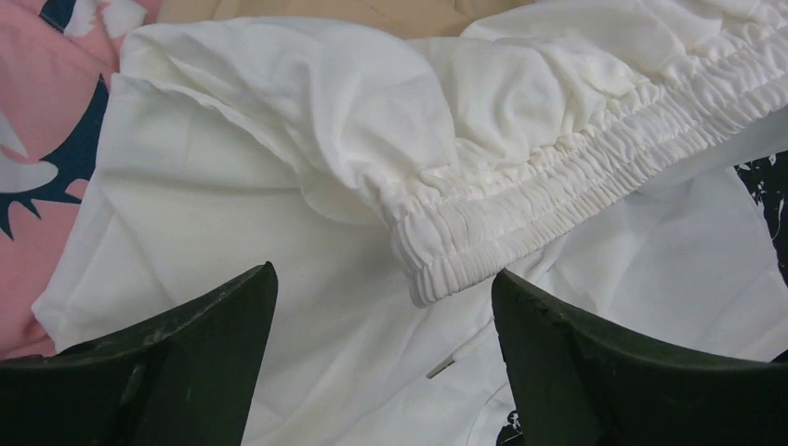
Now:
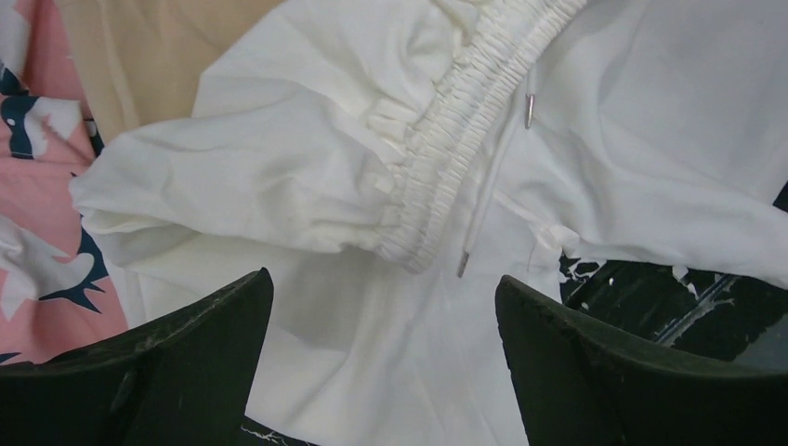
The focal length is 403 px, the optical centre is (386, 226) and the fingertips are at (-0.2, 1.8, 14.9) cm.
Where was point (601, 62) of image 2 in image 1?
[631, 256]
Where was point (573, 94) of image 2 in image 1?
[603, 269]
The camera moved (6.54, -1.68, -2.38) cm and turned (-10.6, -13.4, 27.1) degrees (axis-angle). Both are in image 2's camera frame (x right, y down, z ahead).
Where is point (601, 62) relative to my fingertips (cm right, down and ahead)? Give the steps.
Match in image 1: (631, 256)
Lens distortion: small
With the camera's turn undone = (631, 256) rotated by (10.6, 13.4, -27.1) degrees = (756, 14)
Parallax in x = 756 − 601 = 155 px
Pixels from centre = 756 − 386 = 370 px
Depth = (focal length × move right − pixels from centre × move ahead) ÷ parallax = (403 × 6.54 − 370 × (-2.38)) ÷ 155 = (2635.62 − (-880.6)) ÷ 155 = 3516.22 ÷ 155 = 22.7 cm
Right of the camera ≈ 12.3 cm
Down from the camera ≈ -9.4 cm
Offset = (right, down, depth) − fingertips = (12.3, -9.4, 22.7) − (-0.2, 1.8, 14.9) = (12.5, -11.2, 7.8) cm
Between the fingers? no
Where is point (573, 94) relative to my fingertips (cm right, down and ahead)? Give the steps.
Match in image 1: (603, 269)
Lens distortion: small
With the camera's turn undone = (603, 269) rotated by (10.6, 13.4, -27.1) degrees = (724, 48)
Parallax in x = 724 − 573 = 151 px
Pixels from centre = 724 − 386 = 338 px
Depth = (focal length × move right − pixels from centre × move ahead) ÷ parallax = (403 × 6.54 − 338 × (-2.38)) ÷ 151 = (2635.62 − (-804.44)) ÷ 151 = 3440.06 ÷ 151 = 22.8 cm
Right of the camera ≈ 10.7 cm
Down from the camera ≈ -7.6 cm
Offset = (right, down, depth) − fingertips = (10.7, -7.6, 22.8) − (-0.2, 1.8, 14.9) = (10.9, -9.4, 7.9) cm
Between the fingers? no
